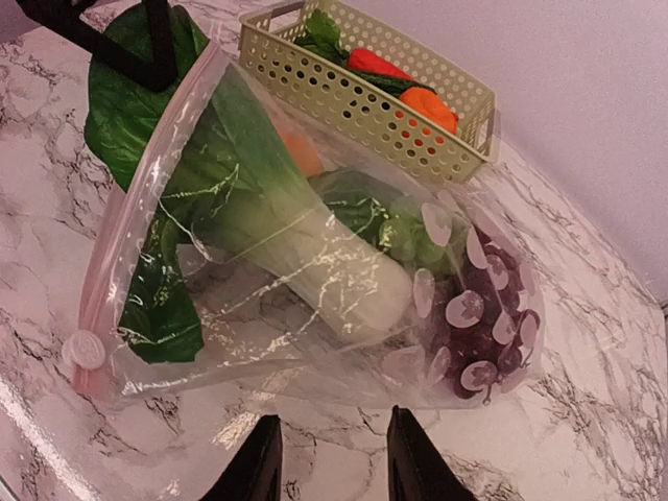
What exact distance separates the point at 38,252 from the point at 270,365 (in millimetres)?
192

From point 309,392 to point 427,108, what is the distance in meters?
0.320

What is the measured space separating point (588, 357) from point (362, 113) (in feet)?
1.246

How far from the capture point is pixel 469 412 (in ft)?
0.829

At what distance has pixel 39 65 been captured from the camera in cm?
30.0

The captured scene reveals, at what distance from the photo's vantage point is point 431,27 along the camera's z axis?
52.0 cm

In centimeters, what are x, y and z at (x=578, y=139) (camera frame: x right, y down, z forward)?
(42.5, -18.2, 48.3)

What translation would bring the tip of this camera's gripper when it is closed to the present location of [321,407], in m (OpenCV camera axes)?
(-0.005, 0.055, 0.129)

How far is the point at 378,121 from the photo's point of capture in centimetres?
33.2

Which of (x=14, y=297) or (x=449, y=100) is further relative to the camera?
(x=449, y=100)

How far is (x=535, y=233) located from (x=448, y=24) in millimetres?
372

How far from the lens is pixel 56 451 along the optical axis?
14.8 centimetres

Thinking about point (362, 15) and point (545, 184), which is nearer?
point (362, 15)

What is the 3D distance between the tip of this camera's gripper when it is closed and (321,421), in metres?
0.139

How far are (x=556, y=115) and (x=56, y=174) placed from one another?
0.678m

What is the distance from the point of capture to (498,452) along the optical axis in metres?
0.240

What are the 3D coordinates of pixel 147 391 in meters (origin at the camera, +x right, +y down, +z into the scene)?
(-0.109, 0.088, 0.190)

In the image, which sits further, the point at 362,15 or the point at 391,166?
the point at 362,15

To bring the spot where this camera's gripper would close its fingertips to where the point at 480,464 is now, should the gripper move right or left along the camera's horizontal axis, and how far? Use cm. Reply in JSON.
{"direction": "right", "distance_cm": 12.0}

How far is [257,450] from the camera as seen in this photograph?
72 millimetres

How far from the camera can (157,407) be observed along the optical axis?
7.37 inches

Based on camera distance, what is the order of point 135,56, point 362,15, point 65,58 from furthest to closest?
point 362,15 → point 65,58 → point 135,56

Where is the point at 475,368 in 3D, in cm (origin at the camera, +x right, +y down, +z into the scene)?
(10.2, 8.3, 22.2)

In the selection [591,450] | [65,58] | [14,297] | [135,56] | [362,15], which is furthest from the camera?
[362,15]

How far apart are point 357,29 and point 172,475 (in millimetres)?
544

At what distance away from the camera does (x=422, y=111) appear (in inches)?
14.40

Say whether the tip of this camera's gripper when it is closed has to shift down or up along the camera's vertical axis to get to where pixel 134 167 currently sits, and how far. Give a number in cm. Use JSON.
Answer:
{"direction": "up", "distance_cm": 8.9}
